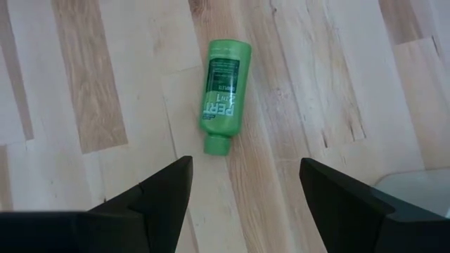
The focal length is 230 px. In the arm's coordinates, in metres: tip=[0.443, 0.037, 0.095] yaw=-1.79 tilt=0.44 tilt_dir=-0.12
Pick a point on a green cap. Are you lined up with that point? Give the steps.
Green cap: pixel (218, 143)
Going straight down, the gripper lands at: (242, 156)
Gap right in the picture ≈ -0.021 m
Gap up in the picture ≈ 0.012 m
Picture right, in the arm's axes = (cos(yaw), sin(yaw)) = (cos(-1.79), sin(-1.79)) = (-0.217, -0.976)
Picture up, in the arm's axes = (-sin(yaw), cos(yaw)) = (0.976, -0.217)
Move = gap right × picture right + gap up × picture up = -0.021 × (-0.217, -0.976) + 0.012 × (0.976, -0.217) = (0.016, 0.018) m
Target = tip + move = (0.443, 0.037) + (0.016, 0.018) = (0.459, 0.055) m
Distance to move = √(0.016² + 0.018²) = 0.024 m
Lined up (within 0.02 m)? 0.024 ≥ 0.02, so no
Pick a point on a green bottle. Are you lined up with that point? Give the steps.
Green bottle: pixel (230, 52)
Going straight down, the gripper lands at: (242, 156)
Gap right in the picture ≈ -0.012 m
Gap up in the picture ≈ 0.089 m
Picture right, in the arm's axes = (cos(yaw), sin(yaw)) = (cos(-1.79), sin(-1.79)) = (-0.217, -0.976)
Picture up, in the arm's axes = (-sin(yaw), cos(yaw)) = (0.976, -0.217)
Move = gap right × picture right + gap up × picture up = -0.012 × (-0.217, -0.976) + 0.089 × (0.976, -0.217) = (0.089, -0.008) m
Target = tip + move = (0.443, 0.037) + (0.089, -0.008) = (0.532, 0.029) m
Distance to move = √(0.089² + (-0.008)²) = 0.089 m
Lined up (within 0.02 m)? 0.089 ≥ 0.02, so no
